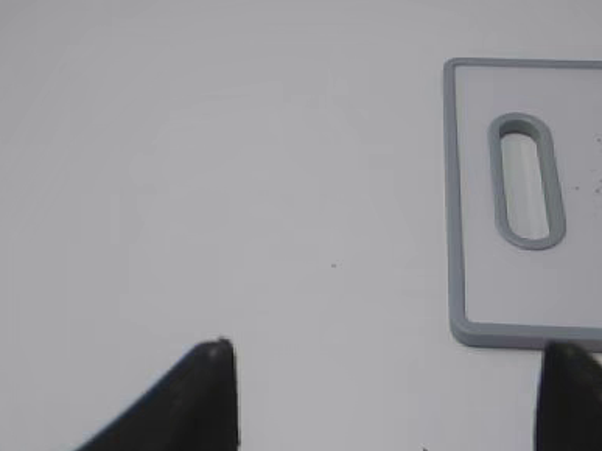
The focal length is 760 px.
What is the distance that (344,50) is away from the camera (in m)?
0.55

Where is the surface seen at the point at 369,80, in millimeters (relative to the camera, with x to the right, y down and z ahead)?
(48, -102, 531)

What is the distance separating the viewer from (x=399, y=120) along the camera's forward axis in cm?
50.2

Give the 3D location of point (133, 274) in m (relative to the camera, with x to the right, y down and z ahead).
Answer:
(-0.092, 0.027, 0.436)

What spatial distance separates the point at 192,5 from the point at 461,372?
36.9 cm

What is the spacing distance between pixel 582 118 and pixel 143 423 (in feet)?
1.48

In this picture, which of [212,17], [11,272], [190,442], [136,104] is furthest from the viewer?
[212,17]

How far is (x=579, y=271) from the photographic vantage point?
0.41m

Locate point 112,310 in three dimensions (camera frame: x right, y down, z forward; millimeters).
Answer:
(-99, 45, 422)

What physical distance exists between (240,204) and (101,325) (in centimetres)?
10.5

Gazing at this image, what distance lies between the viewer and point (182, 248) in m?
0.45

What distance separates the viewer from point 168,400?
0.10 m

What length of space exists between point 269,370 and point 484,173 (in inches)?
7.06

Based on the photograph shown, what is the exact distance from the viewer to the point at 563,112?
49.1 cm

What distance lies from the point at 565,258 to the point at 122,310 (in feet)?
0.80

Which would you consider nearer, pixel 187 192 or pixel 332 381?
pixel 332 381

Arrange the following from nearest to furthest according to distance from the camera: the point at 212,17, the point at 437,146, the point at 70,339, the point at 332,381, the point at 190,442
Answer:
1. the point at 190,442
2. the point at 332,381
3. the point at 70,339
4. the point at 437,146
5. the point at 212,17

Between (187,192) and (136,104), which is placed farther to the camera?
(136,104)

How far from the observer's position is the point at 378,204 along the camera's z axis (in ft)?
1.50

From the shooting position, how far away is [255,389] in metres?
0.39

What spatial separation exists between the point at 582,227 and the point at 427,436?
0.16m

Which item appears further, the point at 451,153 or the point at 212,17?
the point at 212,17

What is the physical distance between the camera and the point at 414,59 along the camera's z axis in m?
0.54
